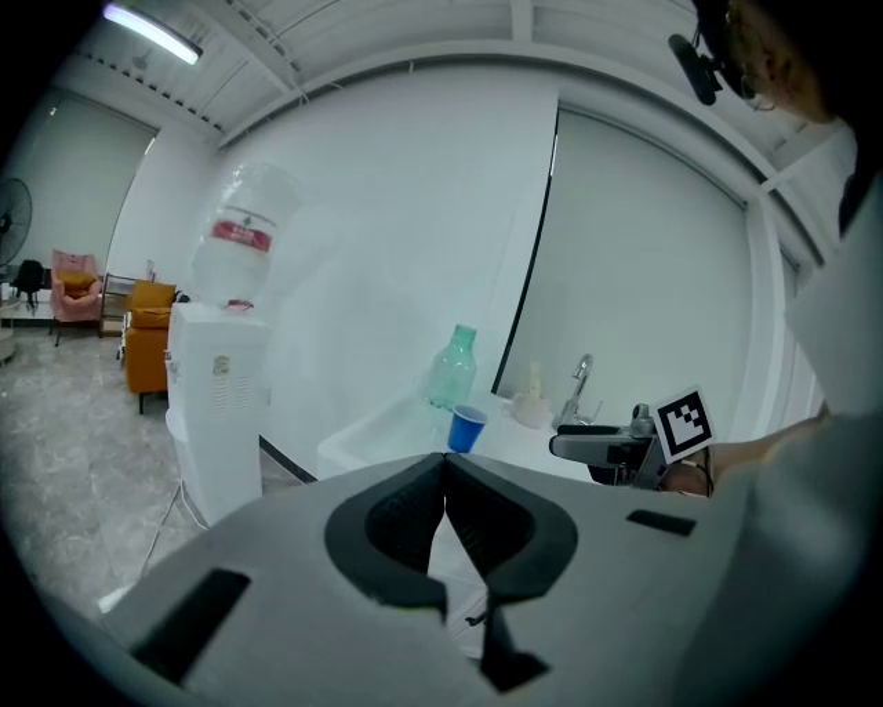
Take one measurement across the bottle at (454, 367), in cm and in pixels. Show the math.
Real size ≈ 12.0 cm
Opposite edges: (434, 361), (475, 373)
Size in the image = √((475 − 434)² + (373 − 361)²) = 43 px
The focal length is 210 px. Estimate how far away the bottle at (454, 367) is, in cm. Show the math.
Distance = focal length × real size ÷ size in the image = 210 × 12.0 ÷ 43 = 58.6 cm
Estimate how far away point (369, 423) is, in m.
0.336
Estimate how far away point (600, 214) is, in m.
0.734
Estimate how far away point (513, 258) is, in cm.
66.6
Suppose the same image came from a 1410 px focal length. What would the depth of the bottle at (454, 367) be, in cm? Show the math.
Distance = focal length × real size ÷ size in the image = 1410 × 12.0 ÷ 43 = 393.5 cm
